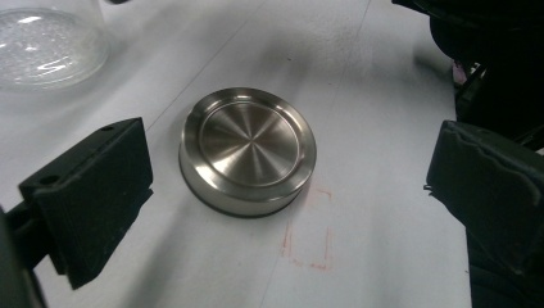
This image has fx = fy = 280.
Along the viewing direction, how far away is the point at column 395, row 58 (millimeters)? around 271 millimeters
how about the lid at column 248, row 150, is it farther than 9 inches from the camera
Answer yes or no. no
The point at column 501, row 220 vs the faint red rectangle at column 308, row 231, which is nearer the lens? the point at column 501, row 220
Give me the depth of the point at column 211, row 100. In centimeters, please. around 15.1 centimeters
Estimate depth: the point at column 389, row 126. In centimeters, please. around 21.3 centimeters
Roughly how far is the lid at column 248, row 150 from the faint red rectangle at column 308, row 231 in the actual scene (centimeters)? around 5.3 centimeters
